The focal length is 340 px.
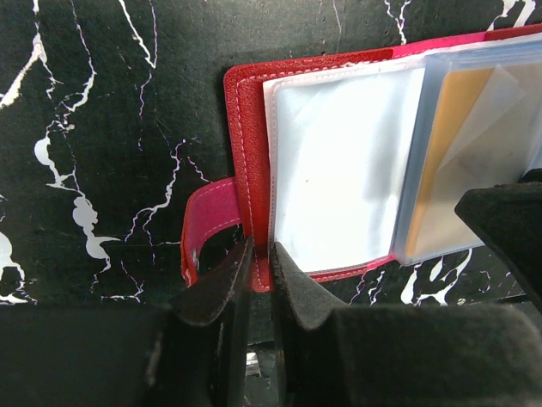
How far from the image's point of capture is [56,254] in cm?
13.0

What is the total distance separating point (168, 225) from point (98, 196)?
28 millimetres

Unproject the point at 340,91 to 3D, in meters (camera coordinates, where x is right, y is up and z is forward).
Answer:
(0.024, 0.039, 0.119)

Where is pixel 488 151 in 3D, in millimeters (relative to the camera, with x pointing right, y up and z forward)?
(91, 22, 142)

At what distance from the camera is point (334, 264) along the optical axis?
16.2cm

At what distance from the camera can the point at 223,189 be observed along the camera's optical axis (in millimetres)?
131

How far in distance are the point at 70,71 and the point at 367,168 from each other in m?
0.111

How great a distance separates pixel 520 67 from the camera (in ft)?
0.412

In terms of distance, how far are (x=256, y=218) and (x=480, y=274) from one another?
15.8 centimetres

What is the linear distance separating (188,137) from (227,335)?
7.7cm

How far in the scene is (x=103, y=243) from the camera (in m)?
0.133

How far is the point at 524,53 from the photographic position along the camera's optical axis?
0.125 metres

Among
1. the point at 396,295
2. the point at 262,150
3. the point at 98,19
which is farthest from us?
the point at 396,295

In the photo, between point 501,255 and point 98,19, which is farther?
point 501,255

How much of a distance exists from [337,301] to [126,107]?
9.0cm

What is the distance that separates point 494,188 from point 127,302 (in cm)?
15.8

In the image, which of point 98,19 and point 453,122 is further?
point 453,122

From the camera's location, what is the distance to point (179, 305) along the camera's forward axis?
7.8cm

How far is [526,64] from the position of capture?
126 mm

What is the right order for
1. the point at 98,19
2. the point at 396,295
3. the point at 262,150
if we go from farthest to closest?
the point at 396,295 → the point at 262,150 → the point at 98,19

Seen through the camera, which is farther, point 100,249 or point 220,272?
point 100,249

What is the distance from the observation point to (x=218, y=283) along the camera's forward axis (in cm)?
9.5

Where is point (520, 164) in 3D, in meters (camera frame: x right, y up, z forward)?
(0.112, 0.017, 0.151)
